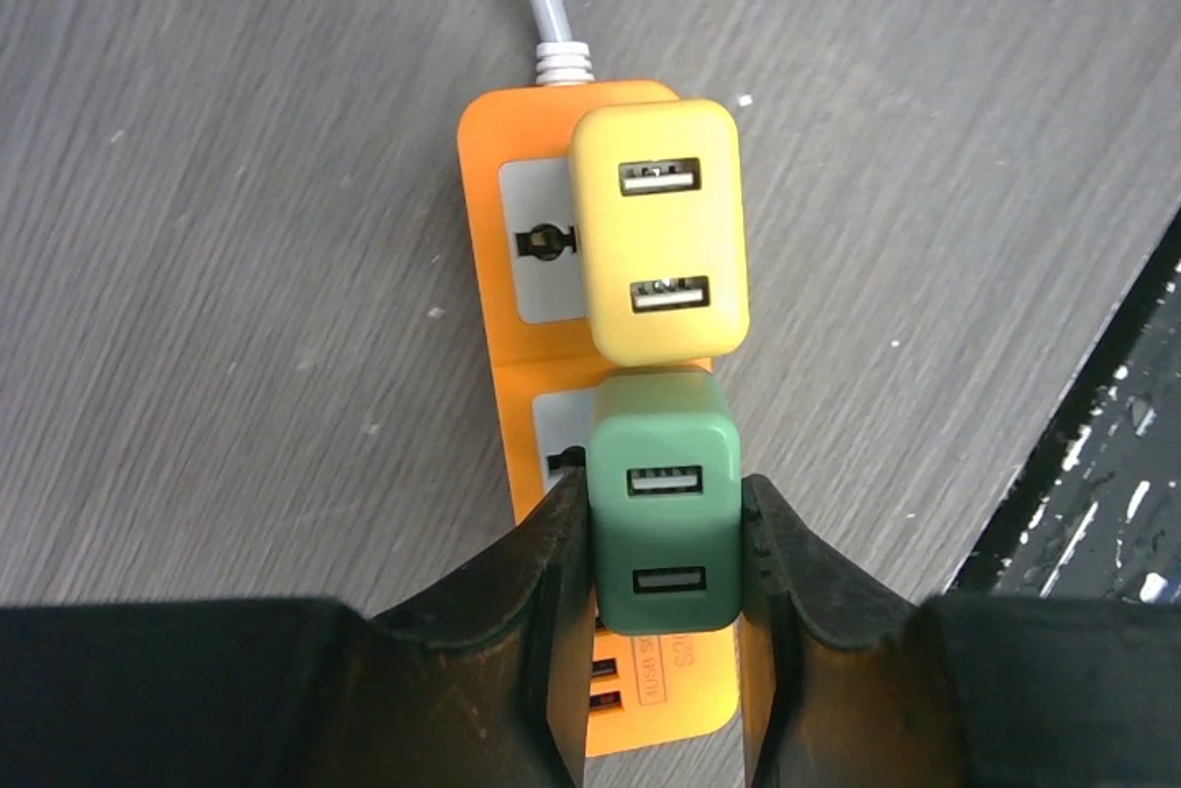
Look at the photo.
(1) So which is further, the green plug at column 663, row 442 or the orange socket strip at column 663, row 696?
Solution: The orange socket strip.
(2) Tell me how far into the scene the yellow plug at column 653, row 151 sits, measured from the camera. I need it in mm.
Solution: 105 mm.
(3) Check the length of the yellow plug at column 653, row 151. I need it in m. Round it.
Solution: 0.04 m.
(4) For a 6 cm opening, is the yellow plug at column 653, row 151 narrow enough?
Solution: Yes.
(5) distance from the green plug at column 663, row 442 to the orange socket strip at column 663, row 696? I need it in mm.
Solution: 88 mm.
